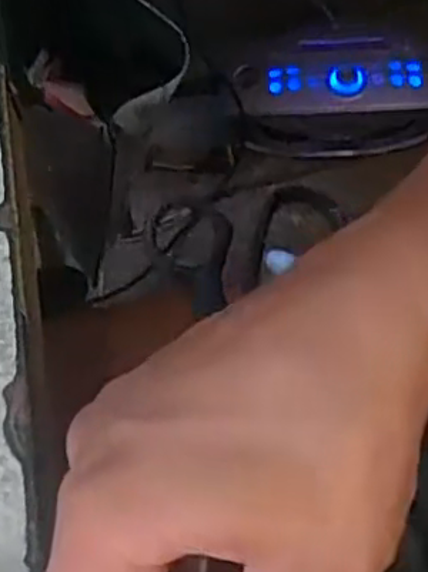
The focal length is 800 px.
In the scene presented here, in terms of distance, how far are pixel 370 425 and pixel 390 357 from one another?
0.017 m

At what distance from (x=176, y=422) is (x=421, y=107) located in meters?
0.930

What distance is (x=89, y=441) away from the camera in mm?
210

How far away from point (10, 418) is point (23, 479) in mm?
21

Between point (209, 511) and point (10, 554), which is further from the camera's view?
point (10, 554)

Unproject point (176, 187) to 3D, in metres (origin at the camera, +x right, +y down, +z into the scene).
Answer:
(-0.056, -0.146, 1.181)

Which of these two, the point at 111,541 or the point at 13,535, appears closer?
the point at 111,541

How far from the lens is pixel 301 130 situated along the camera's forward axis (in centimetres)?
109.5

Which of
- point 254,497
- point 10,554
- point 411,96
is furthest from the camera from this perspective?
point 411,96

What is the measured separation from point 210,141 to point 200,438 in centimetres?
96.3

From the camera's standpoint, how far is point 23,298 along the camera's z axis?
0.298 meters

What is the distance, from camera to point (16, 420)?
0.914ft

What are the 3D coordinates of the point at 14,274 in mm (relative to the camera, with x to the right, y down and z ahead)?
(-76, -4, 301)

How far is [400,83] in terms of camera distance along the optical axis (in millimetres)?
1058

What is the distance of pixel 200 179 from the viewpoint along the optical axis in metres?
1.170

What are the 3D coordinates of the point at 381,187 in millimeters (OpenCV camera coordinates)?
(236, -141, 1156)

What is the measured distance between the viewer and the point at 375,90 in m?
1.054

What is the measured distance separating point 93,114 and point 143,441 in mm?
366

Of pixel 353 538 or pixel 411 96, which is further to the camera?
pixel 411 96

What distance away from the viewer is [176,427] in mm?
196

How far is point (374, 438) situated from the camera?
19.3 centimetres

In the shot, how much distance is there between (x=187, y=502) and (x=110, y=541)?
0.072ft

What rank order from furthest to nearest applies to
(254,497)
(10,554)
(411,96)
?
(411,96) → (10,554) → (254,497)
